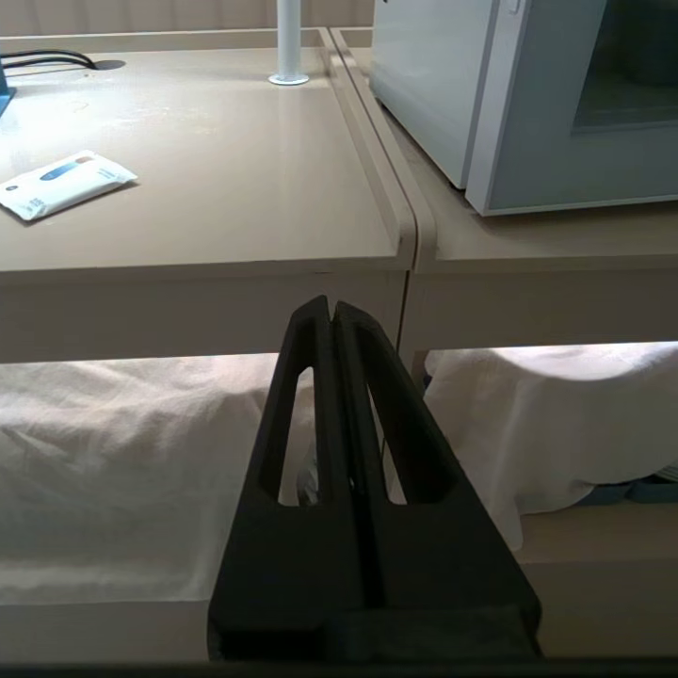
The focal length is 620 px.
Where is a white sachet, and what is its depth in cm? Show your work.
Position in the image: (58, 183)
Endpoints: (2, 207), (116, 164)
Span in the image = sqrt((116 - 2)^2 + (207 - 164)^2) = 122 px
Actual span: about 12.1 cm
Depth = focal length * actual span / span in the image = 620 * 12.1 / 122 = 61.5 cm
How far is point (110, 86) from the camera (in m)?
0.88
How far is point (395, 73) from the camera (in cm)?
70.1
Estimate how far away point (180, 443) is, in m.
0.79
